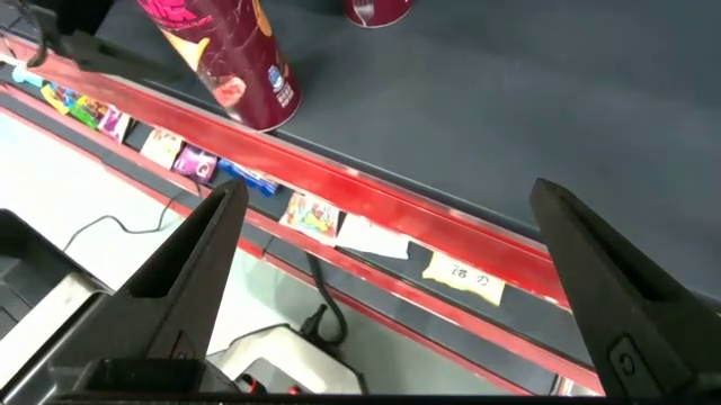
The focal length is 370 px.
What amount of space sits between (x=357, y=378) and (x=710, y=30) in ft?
3.002

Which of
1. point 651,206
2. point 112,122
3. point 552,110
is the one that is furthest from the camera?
point 112,122

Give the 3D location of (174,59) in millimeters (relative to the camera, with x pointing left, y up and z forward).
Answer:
(181, 147, 364)

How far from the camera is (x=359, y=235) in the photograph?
67.4cm

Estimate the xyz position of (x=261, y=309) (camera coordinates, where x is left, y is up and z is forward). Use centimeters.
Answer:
(30.7, -33.8, 119.5)

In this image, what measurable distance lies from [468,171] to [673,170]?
0.125 meters

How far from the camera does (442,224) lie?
0.803 feet

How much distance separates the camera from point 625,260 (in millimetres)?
86

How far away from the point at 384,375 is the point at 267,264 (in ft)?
1.679

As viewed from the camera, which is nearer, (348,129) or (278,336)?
(348,129)

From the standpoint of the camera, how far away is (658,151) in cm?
23.5

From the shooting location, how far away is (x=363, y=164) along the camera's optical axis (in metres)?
0.266

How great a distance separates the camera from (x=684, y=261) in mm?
207

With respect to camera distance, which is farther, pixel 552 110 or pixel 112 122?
pixel 112 122

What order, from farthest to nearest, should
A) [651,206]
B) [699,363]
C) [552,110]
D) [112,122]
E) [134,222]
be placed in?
[134,222], [112,122], [552,110], [651,206], [699,363]

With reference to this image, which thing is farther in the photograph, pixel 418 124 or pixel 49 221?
pixel 49 221

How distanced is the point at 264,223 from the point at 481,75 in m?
0.569

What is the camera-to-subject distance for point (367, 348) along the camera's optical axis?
107.8cm

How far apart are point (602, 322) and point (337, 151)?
0.213m

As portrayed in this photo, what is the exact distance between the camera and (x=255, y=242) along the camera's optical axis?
1.160 metres

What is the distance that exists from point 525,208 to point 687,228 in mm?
90

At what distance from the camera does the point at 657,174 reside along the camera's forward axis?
228mm

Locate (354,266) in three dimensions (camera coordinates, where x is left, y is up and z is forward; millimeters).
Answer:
(4, -112, 686)
